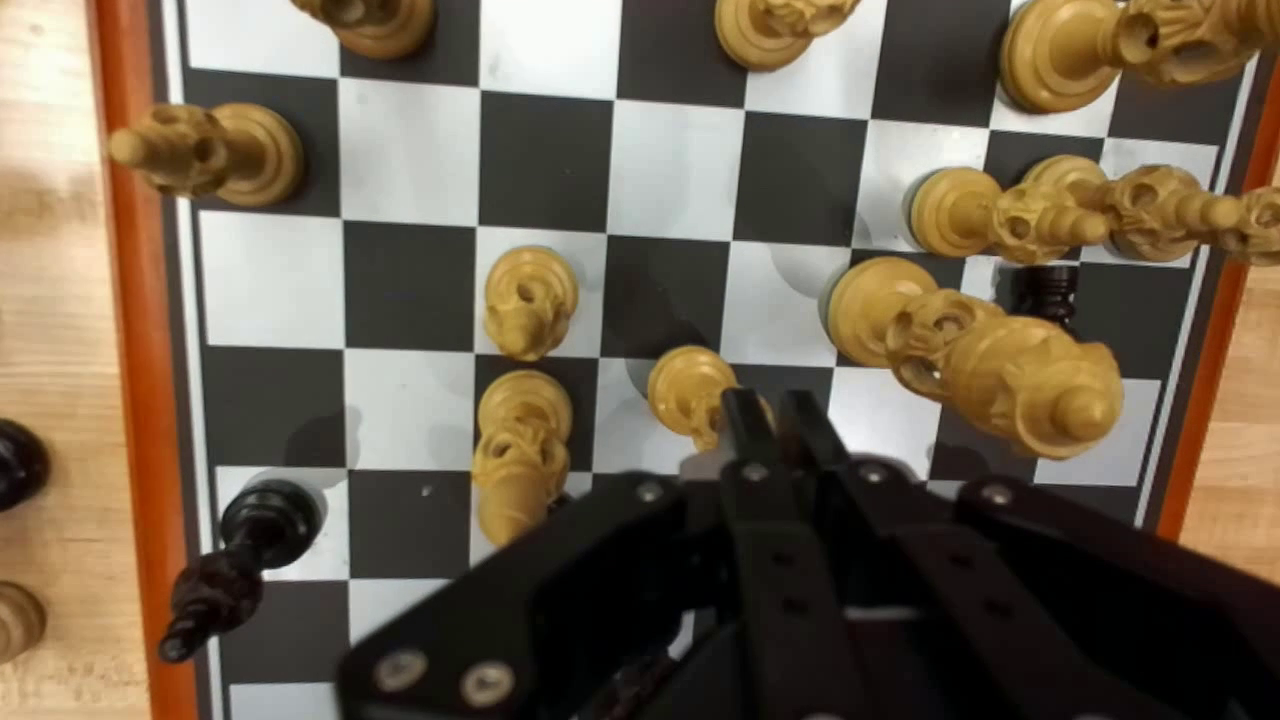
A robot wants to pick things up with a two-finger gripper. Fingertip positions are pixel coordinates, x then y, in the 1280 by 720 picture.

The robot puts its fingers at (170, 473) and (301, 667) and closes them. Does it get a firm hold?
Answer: Yes

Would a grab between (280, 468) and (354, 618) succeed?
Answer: No

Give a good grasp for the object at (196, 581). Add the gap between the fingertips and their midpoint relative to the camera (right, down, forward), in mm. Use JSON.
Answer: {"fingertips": [[176, 526], [291, 621]], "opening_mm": 40, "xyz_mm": [-112, 59, 202]}

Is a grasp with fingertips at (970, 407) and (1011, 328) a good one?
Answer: No

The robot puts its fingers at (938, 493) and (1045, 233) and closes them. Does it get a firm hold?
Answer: Yes

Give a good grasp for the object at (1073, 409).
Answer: [[938, 463], [1045, 267]]

